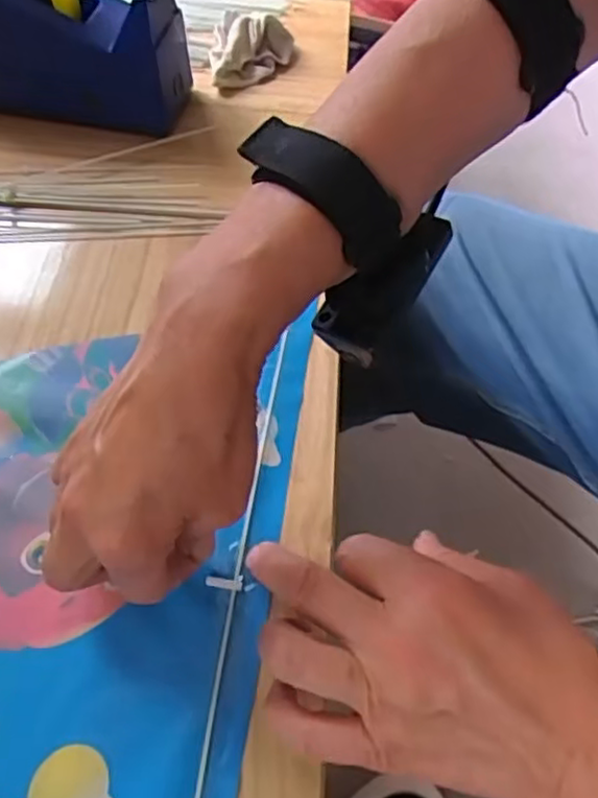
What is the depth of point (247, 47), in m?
0.547
